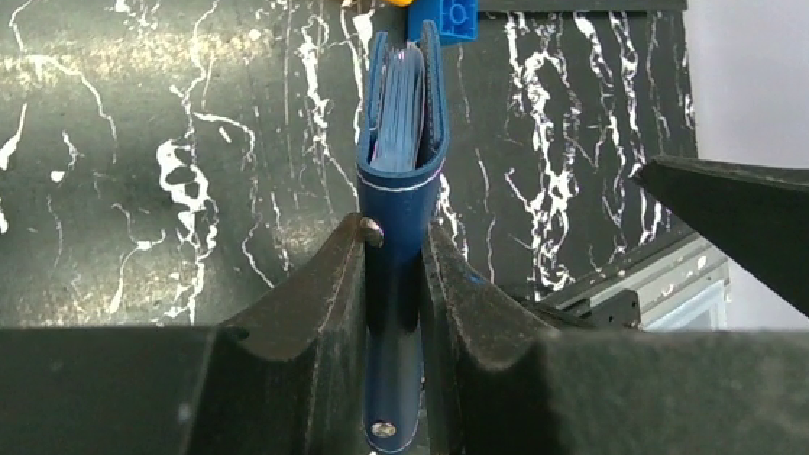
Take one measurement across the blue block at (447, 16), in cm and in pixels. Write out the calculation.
True size ≈ 4.8 cm
Opposite edges: (408, 16), (476, 16)
Size in the image = 476 − 408 = 68 px
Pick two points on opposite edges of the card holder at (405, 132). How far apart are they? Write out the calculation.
True size ≈ 11.2 cm
Opposite edges: (370, 442), (414, 46)
Size in the image = √((414 − 370)² + (442 − 46)²) = 398 px
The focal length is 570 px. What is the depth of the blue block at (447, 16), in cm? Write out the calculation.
Distance = focal length × true size ÷ size in the image = 570 × 4.8 ÷ 68 = 40.2 cm
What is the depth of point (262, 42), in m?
0.355
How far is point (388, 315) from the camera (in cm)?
12.9
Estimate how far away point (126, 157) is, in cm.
31.1
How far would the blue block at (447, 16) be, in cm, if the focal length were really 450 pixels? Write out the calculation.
Distance = focal length × true size ÷ size in the image = 450 × 4.8 ÷ 68 = 31.8 cm
